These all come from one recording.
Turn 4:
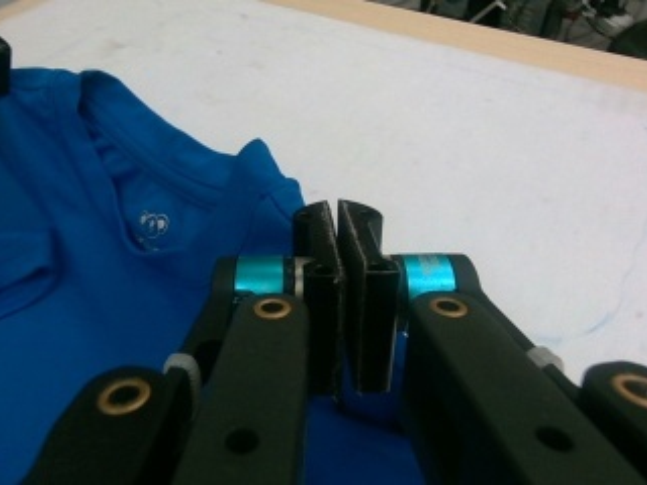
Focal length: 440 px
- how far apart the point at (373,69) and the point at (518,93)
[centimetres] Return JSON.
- {"answer_cm": 10.1}
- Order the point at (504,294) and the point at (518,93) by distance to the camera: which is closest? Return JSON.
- {"answer": "point at (504,294)"}
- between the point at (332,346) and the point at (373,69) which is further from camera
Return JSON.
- {"answer": "point at (373,69)"}
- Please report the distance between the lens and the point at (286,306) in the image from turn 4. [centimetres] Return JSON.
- {"answer_cm": 7.3}
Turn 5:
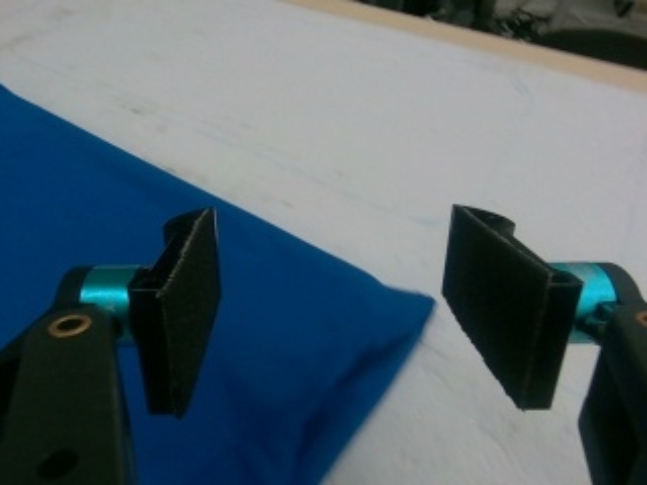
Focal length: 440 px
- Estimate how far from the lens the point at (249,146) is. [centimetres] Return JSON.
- {"answer_cm": 27.3}
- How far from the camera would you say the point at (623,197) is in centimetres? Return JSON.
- {"answer_cm": 25.2}
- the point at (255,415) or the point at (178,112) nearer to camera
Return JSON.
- {"answer": "point at (255,415)"}
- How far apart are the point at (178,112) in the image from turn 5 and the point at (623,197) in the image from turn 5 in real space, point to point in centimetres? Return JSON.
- {"answer_cm": 27.6}
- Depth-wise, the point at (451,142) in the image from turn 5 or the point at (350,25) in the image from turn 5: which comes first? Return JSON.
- {"answer": "point at (451,142) in the image from turn 5"}
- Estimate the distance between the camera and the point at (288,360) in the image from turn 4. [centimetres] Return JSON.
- {"answer_cm": 6.1}
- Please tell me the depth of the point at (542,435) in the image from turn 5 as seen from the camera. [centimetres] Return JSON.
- {"answer_cm": 16.6}
